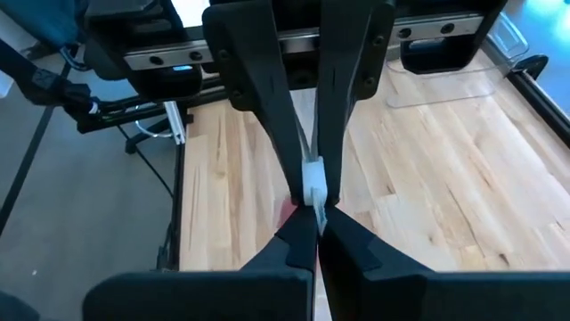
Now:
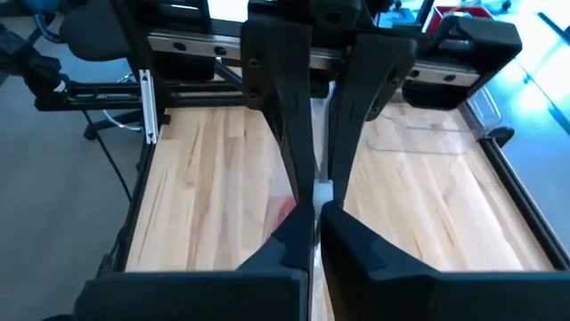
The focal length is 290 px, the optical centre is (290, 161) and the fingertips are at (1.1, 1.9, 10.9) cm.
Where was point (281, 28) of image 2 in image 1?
[241, 9]
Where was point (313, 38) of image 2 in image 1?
[278, 14]
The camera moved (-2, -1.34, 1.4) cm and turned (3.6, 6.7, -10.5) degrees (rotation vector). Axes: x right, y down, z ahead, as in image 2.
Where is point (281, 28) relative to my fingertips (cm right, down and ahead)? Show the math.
In image 1: (241, 9)
Lens distortion: small
With the camera's turn undone = (241, 9) rotated by (-3.6, -6.7, 10.5) degrees = (235, 19)
Parallax in x = 235 - 281 = -46 px
Pixels from centre = 235 - 290 = -55 px
Depth = (focal length * move right - pixels from centre * move ahead) / parallax = (290 * (-2) - (-55) * 1.4) / (-46) = (-580 - (-77)) / (-46) = -503 / (-46) = 10.9 cm
Right of the camera = (x - centre x) * depth / focal length = (281 - 290) * 10.9 / 290 = -0.3 cm
Down from the camera = (y - centre y) * depth / focal length = (28 - 161) * 10.9 / 290 = -5.0 cm
From the fingertips = (right, down, depth) - fingertips = (-0.3, -5.0, 10.9) - (1.1, 1.9, 10.9) = (-1.4, -6.9, 0.0) cm
Between the fingers? no
